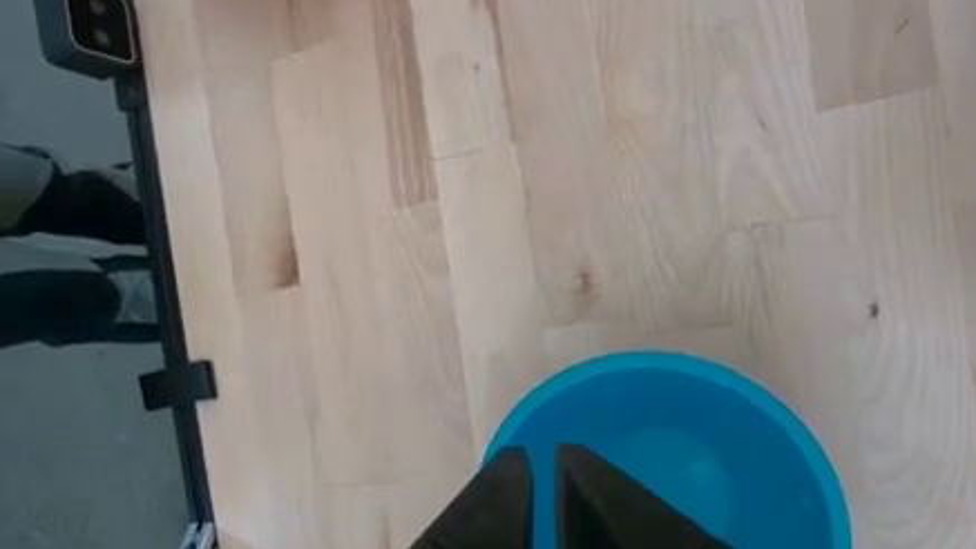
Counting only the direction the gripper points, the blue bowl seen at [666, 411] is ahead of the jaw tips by 21 centimetres.
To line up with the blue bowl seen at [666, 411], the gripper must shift right.
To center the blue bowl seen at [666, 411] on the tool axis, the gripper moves 8 centimetres to the right and 9 centimetres down.
